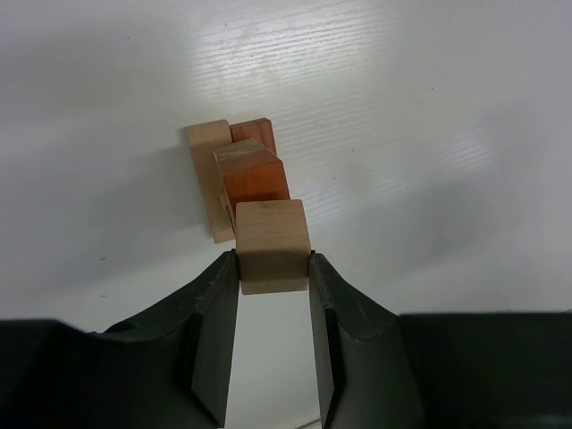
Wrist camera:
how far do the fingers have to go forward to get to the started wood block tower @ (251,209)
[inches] 0.8 inches in the pointing direction.
